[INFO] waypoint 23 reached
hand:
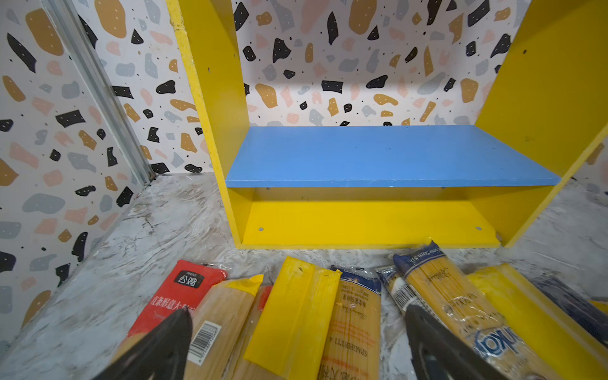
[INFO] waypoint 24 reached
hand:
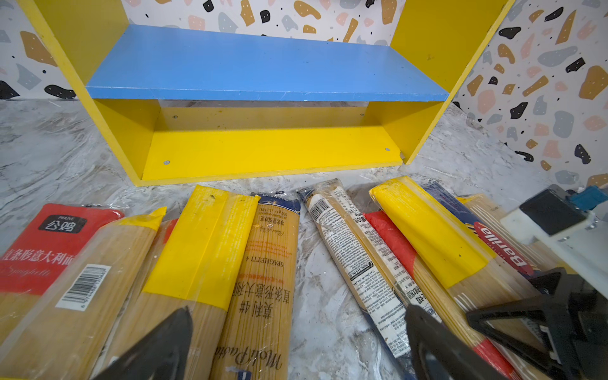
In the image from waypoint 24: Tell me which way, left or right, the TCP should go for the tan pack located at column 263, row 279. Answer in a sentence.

It's left for the tan pack located at column 263, row 279.

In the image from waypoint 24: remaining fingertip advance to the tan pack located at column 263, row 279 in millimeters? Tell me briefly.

Approx. 119 mm.

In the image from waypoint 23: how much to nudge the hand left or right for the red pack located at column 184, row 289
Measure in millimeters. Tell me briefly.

Roughly 164 mm left.

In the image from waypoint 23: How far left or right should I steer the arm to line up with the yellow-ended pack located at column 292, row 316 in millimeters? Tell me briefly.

Close to 6 mm left.

